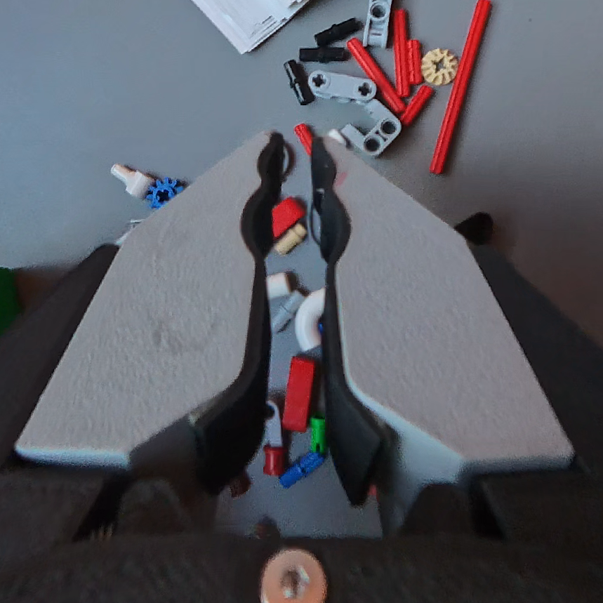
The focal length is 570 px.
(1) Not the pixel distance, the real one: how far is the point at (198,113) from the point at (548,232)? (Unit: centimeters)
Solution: 12.8
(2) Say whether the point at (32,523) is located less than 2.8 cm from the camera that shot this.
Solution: no
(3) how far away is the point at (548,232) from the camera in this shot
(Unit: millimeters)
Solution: 187
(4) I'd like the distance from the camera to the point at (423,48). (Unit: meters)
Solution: 0.185
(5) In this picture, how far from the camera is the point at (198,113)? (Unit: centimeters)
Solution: 19.6
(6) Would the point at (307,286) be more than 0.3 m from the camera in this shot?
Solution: no
